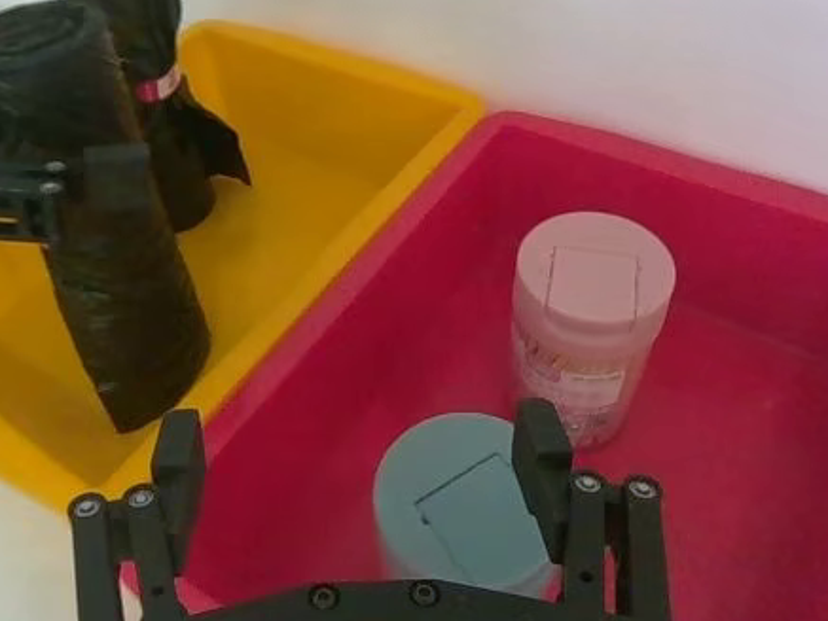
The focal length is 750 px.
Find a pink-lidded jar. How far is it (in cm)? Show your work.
Location: (594, 271)
Endpoints: (515, 304), (651, 349)
Size in the image = sqrt((651 - 515)^2 + (349 - 304)^2) = 143 px
Real size: about 4.6 cm
Depth = focal length * real size / size in the image = 750 * 4.6 / 143 = 24.1 cm
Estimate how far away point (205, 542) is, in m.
0.236
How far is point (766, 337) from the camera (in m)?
0.305
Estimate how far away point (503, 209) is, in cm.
34.4
